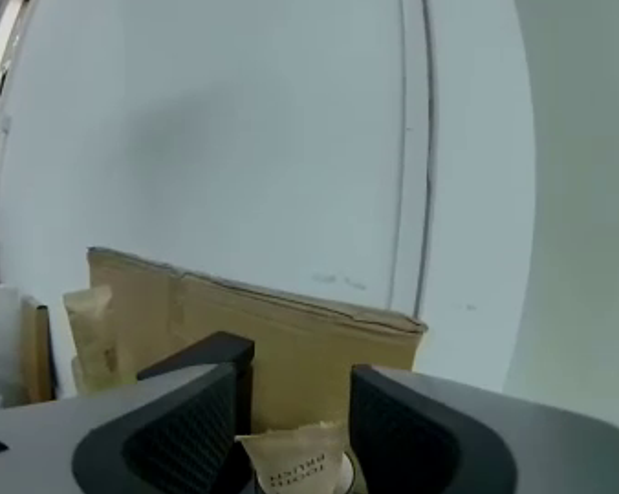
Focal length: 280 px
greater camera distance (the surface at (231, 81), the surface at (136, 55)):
the surface at (136, 55)
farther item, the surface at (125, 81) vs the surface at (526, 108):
the surface at (125, 81)
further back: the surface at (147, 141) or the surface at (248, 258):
the surface at (147, 141)
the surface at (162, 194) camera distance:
0.38 meters
